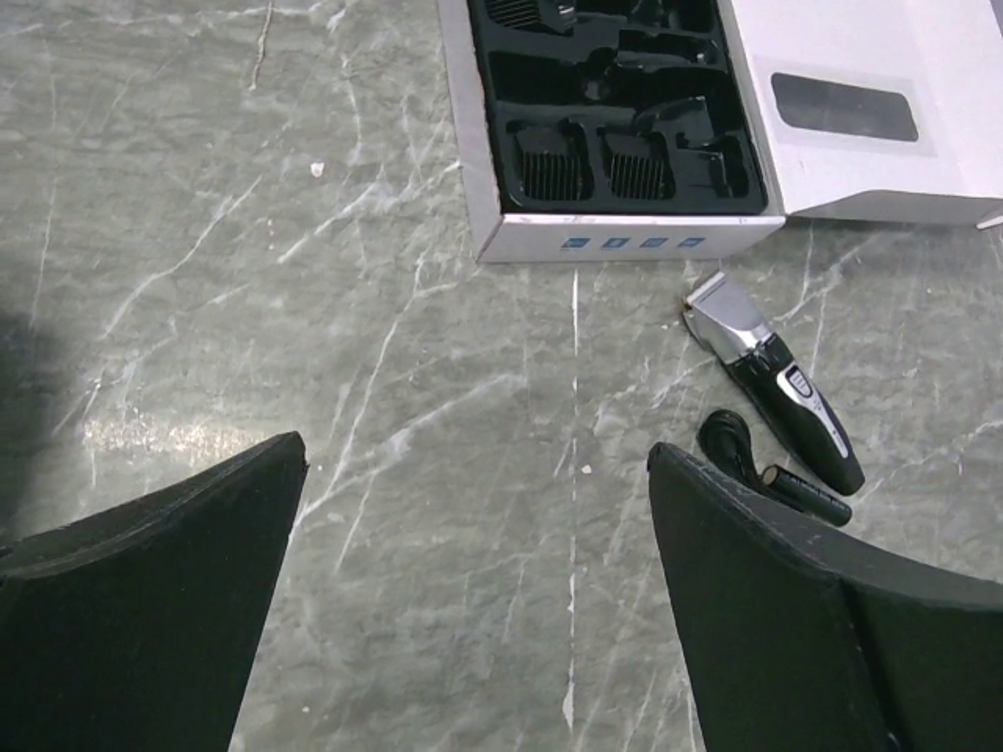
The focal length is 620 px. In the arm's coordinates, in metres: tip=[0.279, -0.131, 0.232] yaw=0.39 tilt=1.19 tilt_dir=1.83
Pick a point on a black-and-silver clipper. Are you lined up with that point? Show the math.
Black-and-silver clipper: pixel (723, 317)
Where the gripper would land if lowered straight down: (367, 513)
Error right in the image ~ 0.223 m
Error up in the image ~ 0.135 m
Image right, in the arm's axes = (cos(yaw), sin(yaw)) = (cos(0.39), sin(0.39)) = (0.925, 0.380)
Image up, in the arm's axes = (-sin(yaw), cos(yaw)) = (-0.380, 0.925)
Move = error right * image right + error up * image up = 0.223 * (0.925, 0.380) + 0.135 * (-0.380, 0.925) = (0.155, 0.210) m
Goal = tip + move = (0.279, -0.131) + (0.155, 0.210) = (0.434, 0.079) m
Distance to move = sqrt(0.155**2 + 0.210**2) = 0.261 m
Lined up (within 0.02 m)? 0.261 >= 0.02, so no
